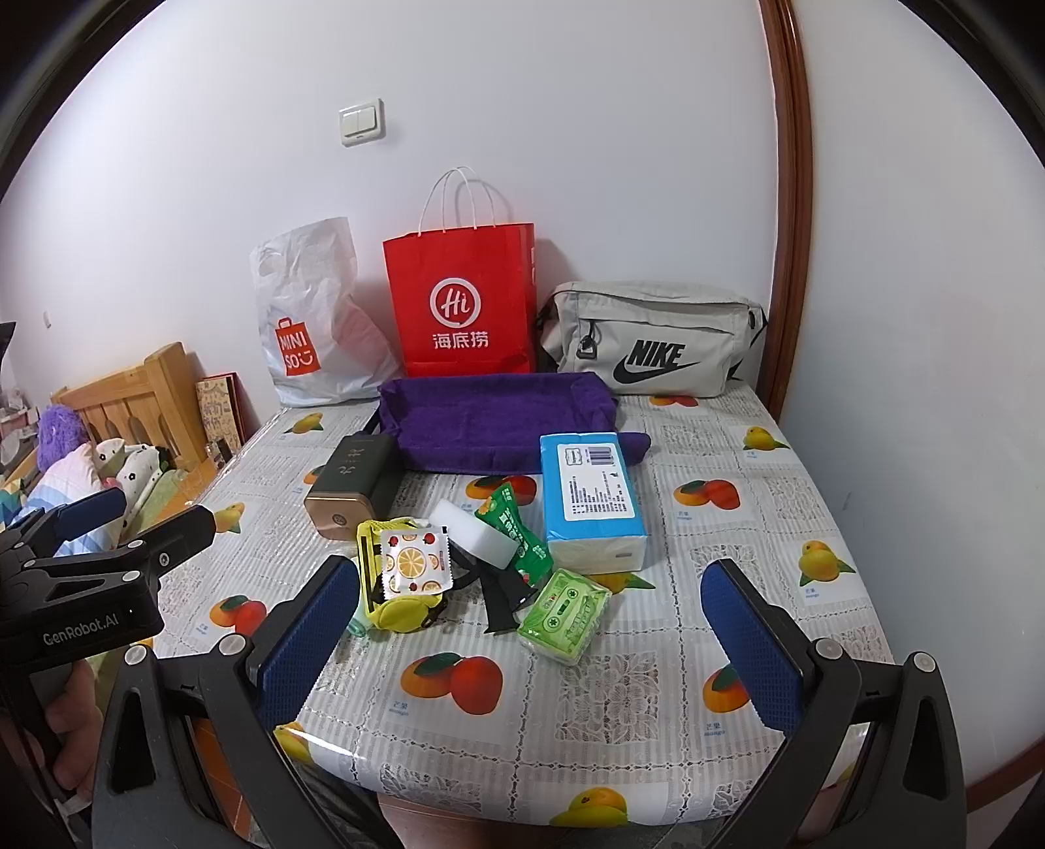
When it comes to actual width, the wider of the fruit-print packet at column 415, row 558 and the blue tissue pack is the blue tissue pack.
Horizontal move in the image needed to bring the blue tissue pack to the fruit-print packet at column 415, row 558: left.
Relative to the purple fabric tray at column 473, row 426, the fruit-print packet at column 415, row 558 in camera depth is closer.
In image terms, the vertical direction the purple fabric tray at column 473, row 426 must move to reach the fruit-print packet at column 415, row 558 is down.
the depth move for the blue tissue pack to reach the purple fabric tray at column 473, row 426, relative to the camera, is farther
the location of the purple fabric tray at column 473, row 426 relative to the green snack packet at column 498, row 511, in camera left/right, up/down, forward/back: 50mm left, 96mm up and 172mm forward
